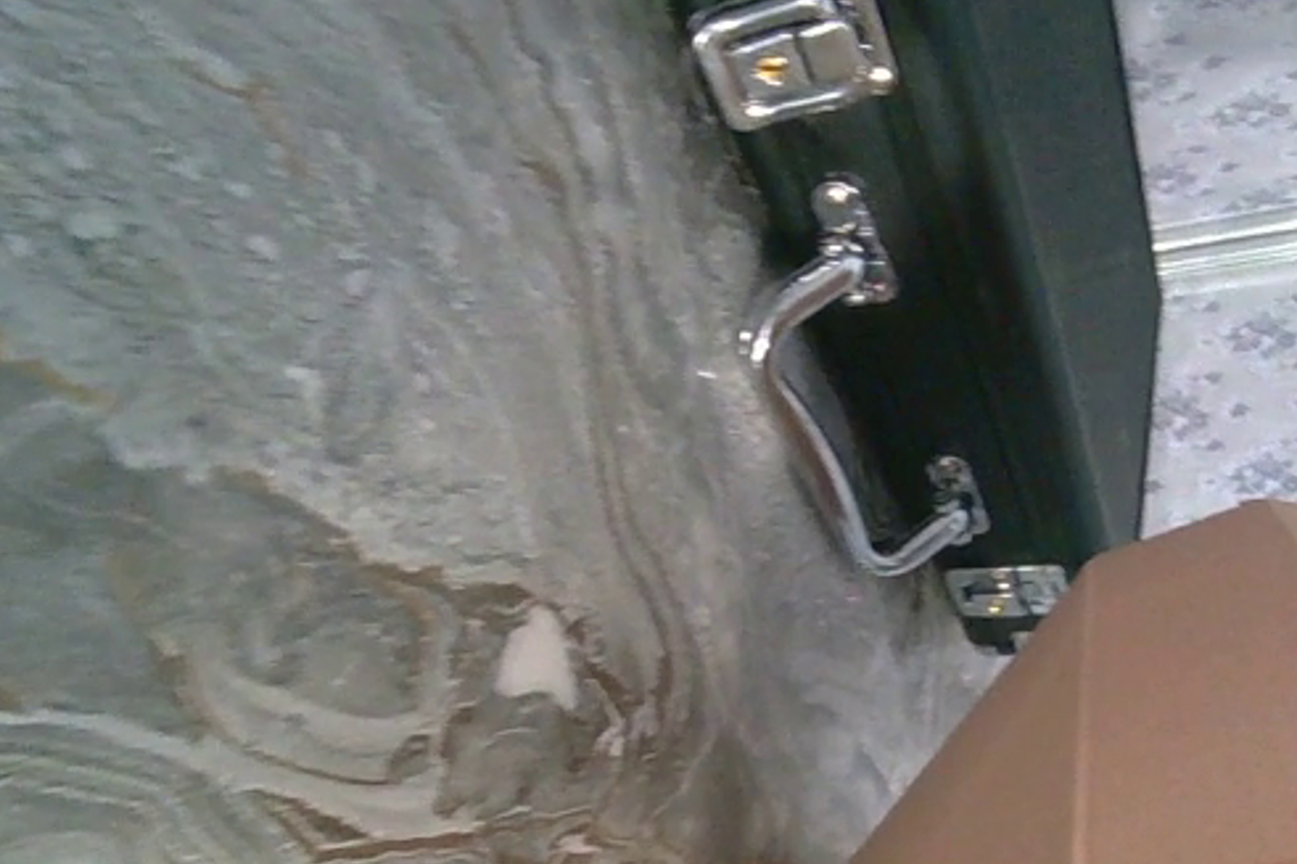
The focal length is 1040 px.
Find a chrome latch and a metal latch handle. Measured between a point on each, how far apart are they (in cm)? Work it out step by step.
Chrome latch: pixel (801, 48), depth ≈ 21.4 cm
Metal latch handle: pixel (849, 273), depth ≈ 24.9 cm
Gap across the image ≈ 3.8 cm
Depth gap = 24.9 - 21.4 = 3.5 cm
Distance = √(gap across the image² + depth gap²) = √(3.8² + 3.5²) = 5.2 cm
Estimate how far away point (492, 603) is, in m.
0.181
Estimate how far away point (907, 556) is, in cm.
31.4
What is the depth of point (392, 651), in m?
0.161
